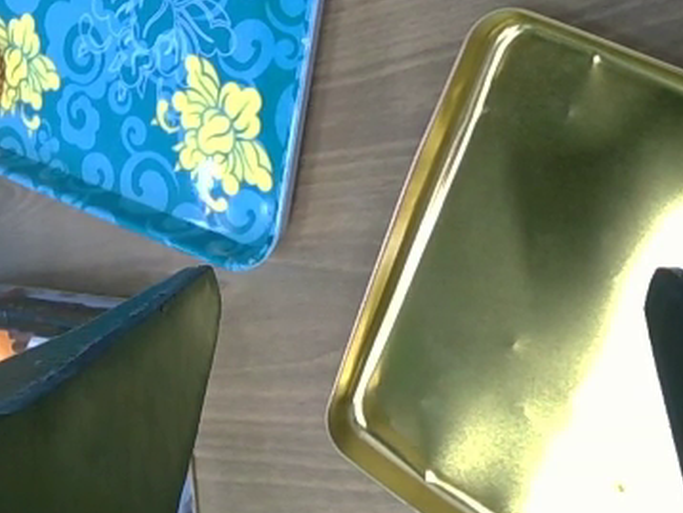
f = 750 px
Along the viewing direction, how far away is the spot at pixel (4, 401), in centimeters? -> 8.9 centimeters
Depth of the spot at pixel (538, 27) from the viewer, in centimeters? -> 23.0 centimeters
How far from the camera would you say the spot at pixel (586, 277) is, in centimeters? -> 23.5 centimeters
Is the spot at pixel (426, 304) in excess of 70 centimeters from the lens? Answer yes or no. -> no
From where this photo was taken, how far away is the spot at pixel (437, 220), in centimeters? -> 26.3 centimeters
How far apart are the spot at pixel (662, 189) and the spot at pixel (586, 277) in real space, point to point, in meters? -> 0.037 meters
